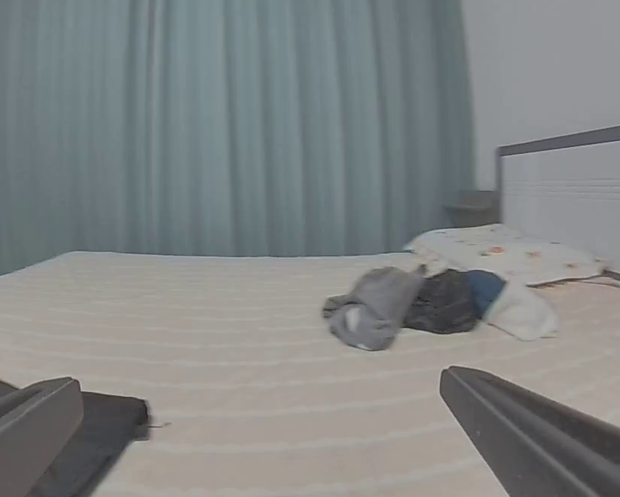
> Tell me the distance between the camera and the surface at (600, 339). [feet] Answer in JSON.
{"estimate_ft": 2.2}
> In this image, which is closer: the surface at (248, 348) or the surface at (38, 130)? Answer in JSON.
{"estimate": "surface at (248, 348)"}
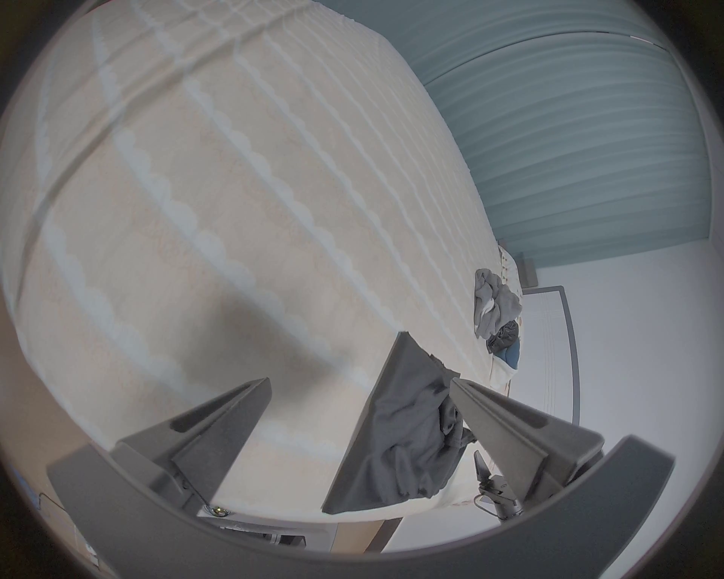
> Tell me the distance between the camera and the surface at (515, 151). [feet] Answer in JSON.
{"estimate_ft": 2.9}
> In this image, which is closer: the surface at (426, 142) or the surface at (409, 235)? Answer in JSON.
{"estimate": "surface at (409, 235)"}
